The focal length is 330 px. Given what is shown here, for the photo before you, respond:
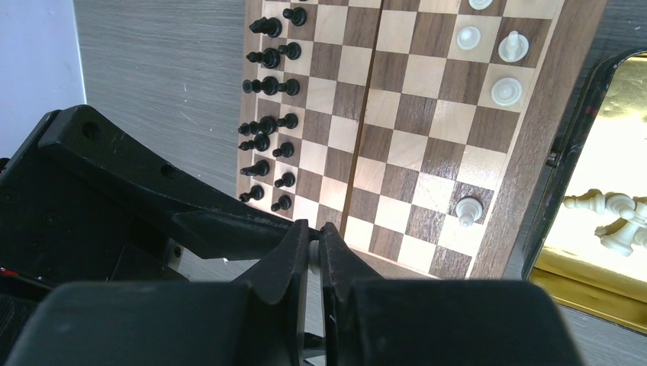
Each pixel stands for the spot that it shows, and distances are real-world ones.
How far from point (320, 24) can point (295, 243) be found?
245mm

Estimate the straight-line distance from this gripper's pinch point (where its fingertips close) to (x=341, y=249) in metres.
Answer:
0.048

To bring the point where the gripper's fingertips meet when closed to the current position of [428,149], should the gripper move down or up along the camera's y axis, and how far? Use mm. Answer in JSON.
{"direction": "up", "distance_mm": 49}

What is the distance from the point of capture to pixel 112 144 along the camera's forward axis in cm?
12.9

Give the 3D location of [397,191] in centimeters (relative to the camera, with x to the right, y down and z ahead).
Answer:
(7.1, 0.4, 29.7)

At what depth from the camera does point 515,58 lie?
22.3 cm

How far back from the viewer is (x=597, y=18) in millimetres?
204

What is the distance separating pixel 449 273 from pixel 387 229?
6.6 cm

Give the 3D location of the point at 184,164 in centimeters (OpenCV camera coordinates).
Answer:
(-19.4, -3.3, 47.3)

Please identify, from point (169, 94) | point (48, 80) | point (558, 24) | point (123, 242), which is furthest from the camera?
point (48, 80)

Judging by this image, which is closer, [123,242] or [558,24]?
[123,242]

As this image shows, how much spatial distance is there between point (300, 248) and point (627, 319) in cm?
26.1

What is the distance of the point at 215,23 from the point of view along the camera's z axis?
38.0cm

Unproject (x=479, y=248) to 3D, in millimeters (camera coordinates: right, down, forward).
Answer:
(134, 52, 276)

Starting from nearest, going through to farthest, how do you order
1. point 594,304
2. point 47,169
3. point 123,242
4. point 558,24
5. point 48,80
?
point 47,169 < point 123,242 < point 558,24 < point 594,304 < point 48,80

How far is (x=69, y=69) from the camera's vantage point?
0.558 m

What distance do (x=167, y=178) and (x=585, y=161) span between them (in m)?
0.283

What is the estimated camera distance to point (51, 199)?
0.119 metres

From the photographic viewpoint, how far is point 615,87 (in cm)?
22.4

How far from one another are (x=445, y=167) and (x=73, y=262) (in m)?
0.251

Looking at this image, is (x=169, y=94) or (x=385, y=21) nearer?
(x=385, y=21)

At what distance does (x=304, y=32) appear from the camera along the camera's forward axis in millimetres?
301

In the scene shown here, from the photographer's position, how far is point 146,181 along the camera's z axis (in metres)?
0.132

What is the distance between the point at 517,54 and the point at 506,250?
14.9cm

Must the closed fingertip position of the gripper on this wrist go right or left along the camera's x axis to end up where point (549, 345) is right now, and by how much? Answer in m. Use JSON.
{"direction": "right", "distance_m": 0.024}

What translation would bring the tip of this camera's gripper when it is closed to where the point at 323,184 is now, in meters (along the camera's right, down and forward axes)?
(0.007, -0.021, 0.185)

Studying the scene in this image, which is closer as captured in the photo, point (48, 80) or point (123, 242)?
point (123, 242)
